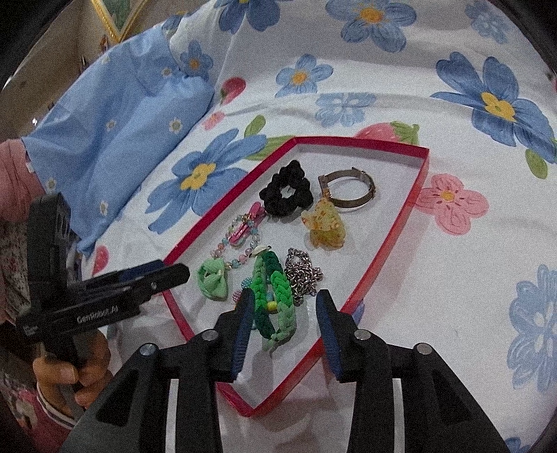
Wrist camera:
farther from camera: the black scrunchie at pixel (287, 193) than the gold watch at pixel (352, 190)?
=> Yes
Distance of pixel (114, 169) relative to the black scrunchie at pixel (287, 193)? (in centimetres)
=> 53.6
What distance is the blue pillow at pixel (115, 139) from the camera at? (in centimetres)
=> 47.5
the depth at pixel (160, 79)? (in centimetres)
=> 53.0
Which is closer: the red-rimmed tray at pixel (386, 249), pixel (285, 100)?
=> red-rimmed tray at pixel (386, 249)
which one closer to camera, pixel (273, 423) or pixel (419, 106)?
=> pixel (273, 423)
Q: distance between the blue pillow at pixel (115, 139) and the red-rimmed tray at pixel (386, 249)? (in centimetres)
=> 76.9
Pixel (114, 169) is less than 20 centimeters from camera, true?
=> No
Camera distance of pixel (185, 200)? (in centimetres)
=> 35.2
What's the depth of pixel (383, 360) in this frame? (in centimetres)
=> 6.1
